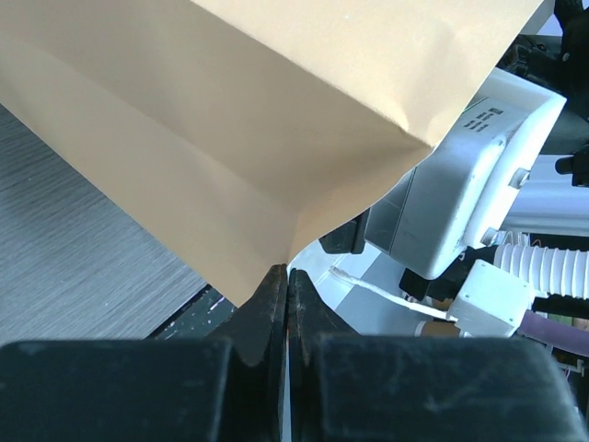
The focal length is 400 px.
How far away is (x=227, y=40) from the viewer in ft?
0.333

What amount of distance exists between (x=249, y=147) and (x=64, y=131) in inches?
3.96

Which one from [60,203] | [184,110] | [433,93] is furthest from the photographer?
[60,203]

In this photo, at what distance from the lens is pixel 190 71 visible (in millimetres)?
114

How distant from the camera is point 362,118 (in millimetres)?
103

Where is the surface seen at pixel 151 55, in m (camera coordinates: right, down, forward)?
(-0.043, -0.049, 0.118)

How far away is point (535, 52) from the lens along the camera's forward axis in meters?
0.184

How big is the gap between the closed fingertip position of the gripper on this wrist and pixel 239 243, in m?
0.020

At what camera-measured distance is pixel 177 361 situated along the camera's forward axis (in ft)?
0.108

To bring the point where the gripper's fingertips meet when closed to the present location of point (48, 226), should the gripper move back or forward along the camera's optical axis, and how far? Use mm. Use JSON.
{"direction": "forward", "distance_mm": 128}

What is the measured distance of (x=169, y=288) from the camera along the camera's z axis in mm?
354

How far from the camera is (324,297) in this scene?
1.730 ft

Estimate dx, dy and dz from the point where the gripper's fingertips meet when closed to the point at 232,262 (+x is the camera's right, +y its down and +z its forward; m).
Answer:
(-0.021, -0.002, 0.008)

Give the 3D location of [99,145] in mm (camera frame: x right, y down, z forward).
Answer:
(-80, -31, 163)

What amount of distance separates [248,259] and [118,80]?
0.252 feet

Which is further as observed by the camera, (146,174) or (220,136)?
(146,174)

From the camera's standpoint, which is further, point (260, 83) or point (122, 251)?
point (122, 251)

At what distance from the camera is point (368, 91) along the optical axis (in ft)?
0.328

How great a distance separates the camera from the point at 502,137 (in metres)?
0.161

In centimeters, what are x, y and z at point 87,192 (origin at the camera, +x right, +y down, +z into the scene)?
(-15.5, -2.1, 29.5)

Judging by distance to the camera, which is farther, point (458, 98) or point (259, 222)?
point (259, 222)

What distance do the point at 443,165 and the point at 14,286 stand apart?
0.907 ft

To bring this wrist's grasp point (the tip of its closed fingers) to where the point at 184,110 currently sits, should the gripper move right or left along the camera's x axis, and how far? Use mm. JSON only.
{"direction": "left", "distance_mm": 32}

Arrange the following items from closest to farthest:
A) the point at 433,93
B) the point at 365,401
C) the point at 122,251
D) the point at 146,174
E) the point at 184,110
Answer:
1. the point at 365,401
2. the point at 433,93
3. the point at 184,110
4. the point at 146,174
5. the point at 122,251

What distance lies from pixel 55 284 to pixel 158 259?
0.083m

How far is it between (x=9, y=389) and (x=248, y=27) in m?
0.091

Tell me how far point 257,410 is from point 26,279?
0.278m
